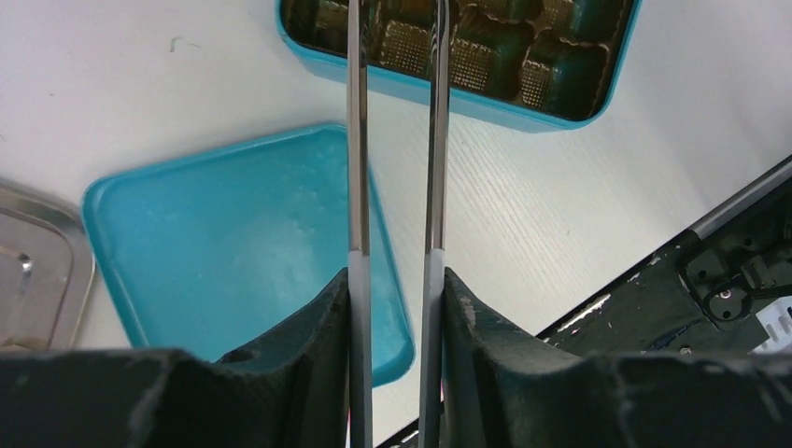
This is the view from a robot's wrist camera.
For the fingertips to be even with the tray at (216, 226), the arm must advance 9 cm.
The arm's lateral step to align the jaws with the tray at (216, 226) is 12 cm to the left.
